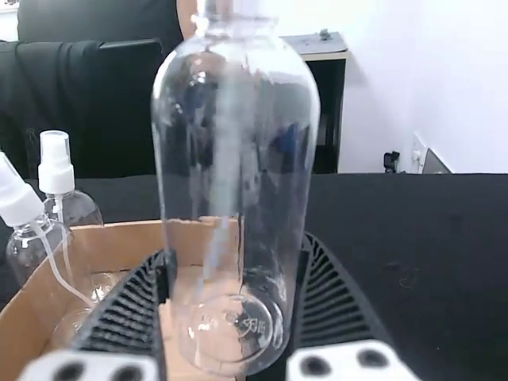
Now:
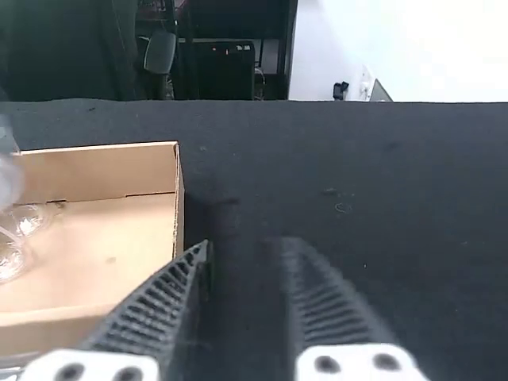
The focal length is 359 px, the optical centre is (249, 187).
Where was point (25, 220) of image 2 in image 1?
[100, 287]
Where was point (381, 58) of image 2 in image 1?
[432, 129]
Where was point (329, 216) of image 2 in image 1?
[394, 292]
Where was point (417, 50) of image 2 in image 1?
[470, 121]
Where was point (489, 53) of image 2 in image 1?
out of view
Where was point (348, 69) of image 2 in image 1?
[397, 139]
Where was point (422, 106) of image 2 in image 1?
[483, 179]
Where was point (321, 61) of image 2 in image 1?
[370, 132]
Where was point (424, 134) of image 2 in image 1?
[488, 207]
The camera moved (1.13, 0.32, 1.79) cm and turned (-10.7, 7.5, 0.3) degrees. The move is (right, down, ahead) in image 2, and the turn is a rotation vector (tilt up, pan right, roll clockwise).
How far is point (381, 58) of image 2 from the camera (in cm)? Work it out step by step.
Match in image 1: (432, 129)
Lens distortion: small
Corrected for the turn = (432, 129) rotated by (10.7, -7.5, -0.3) degrees = (383, 62)
Parallax in y = 62 - 58 = 4 px, too small to triangulate
Estimated depth: about 112.5 cm
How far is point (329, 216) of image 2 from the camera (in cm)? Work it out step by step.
Match in image 1: (394, 292)
Lens distortion: small
Corrected for the turn = (394, 292) rotated by (10.7, -7.5, -0.3) degrees = (338, 219)
Parallax in x = 338 - 329 = 9 px, too small to triangulate
Estimated depth: about 29.2 cm
